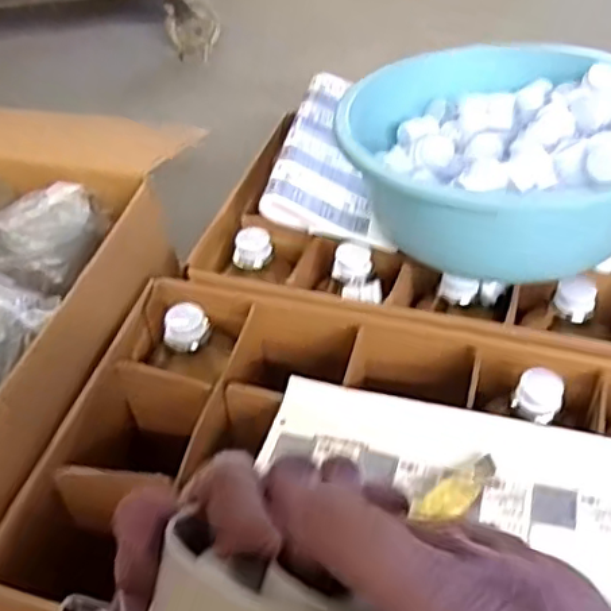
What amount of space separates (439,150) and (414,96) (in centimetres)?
12.0

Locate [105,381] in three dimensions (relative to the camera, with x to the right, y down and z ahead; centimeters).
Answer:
(-19.2, 7.2, 74.3)

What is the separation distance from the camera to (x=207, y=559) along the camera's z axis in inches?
9.84

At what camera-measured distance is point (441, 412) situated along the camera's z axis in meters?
0.68

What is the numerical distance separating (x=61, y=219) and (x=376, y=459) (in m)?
0.42

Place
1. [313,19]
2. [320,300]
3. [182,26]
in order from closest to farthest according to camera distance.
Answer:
[320,300] → [182,26] → [313,19]

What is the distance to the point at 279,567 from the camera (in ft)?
0.80

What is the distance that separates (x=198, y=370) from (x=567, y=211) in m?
0.39

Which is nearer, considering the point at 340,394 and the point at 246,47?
the point at 340,394

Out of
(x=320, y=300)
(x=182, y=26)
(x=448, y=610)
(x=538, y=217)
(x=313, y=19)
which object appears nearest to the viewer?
(x=448, y=610)

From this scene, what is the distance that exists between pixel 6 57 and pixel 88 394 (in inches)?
60.93

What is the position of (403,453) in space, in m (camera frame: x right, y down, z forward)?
(0.084, 0.126, 0.654)

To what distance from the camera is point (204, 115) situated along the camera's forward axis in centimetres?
198.3

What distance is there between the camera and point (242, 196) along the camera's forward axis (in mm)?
926

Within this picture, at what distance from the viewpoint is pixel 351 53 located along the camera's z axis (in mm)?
2112

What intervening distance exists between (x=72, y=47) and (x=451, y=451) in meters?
1.71

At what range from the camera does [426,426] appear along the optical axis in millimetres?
670

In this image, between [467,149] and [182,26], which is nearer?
[467,149]

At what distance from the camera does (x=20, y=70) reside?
2.00 meters

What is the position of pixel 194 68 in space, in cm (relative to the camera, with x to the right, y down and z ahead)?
(-27.8, -59.7, 189.7)

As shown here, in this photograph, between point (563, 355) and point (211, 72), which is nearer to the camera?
point (563, 355)

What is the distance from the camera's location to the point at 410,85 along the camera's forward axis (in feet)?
2.94

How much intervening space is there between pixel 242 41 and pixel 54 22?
47.2 centimetres
